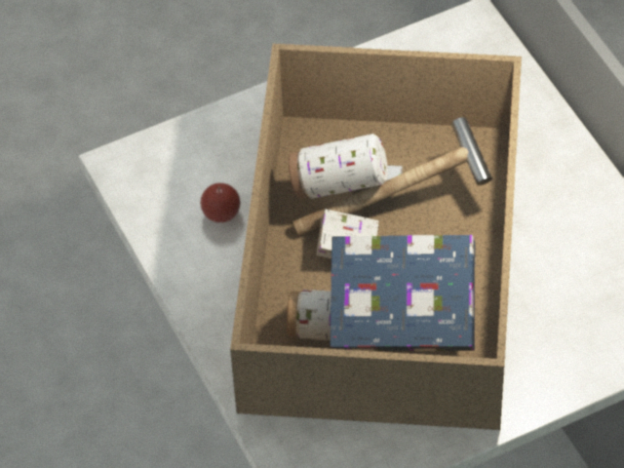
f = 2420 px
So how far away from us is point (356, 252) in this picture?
364cm

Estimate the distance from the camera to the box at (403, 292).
362cm

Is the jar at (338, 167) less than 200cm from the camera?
no

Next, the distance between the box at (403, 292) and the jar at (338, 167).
27cm

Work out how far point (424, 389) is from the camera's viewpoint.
357cm

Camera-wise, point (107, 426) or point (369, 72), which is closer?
point (369, 72)

